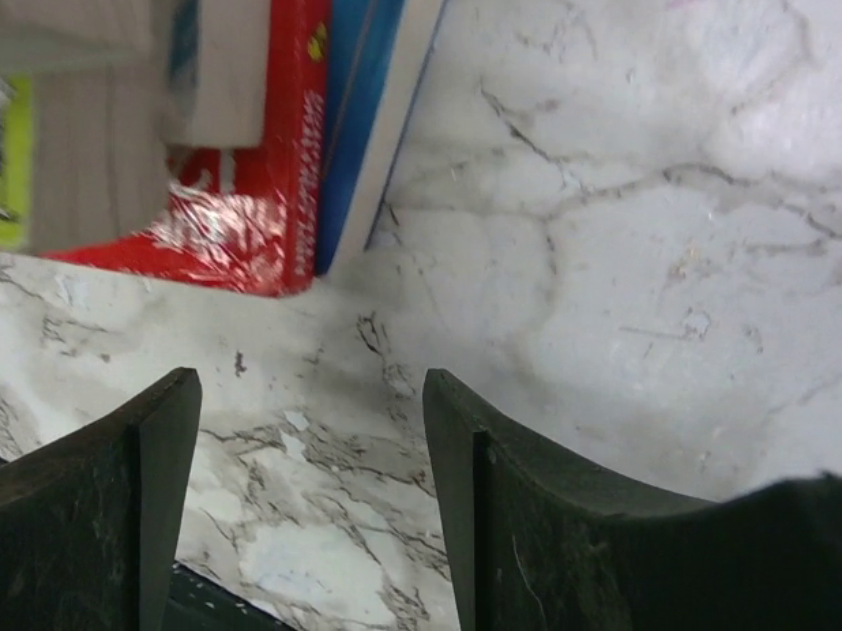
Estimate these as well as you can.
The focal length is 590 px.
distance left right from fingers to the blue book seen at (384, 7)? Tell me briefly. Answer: Approximately 1.8 cm to the right.
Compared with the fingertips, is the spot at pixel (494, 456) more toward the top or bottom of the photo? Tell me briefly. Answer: The spot at pixel (494, 456) is nearer the bottom of the photo than the fingertips.
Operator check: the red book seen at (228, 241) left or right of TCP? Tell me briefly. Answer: I'm going with left.
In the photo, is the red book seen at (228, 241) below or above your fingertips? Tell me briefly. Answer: In the photo, the red book seen at (228, 241) is above the fingertips.
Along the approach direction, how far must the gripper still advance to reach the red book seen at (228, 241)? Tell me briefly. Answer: Something like 1.5 cm.
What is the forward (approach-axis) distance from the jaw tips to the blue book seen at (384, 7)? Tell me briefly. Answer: Estimated 4.4 cm.
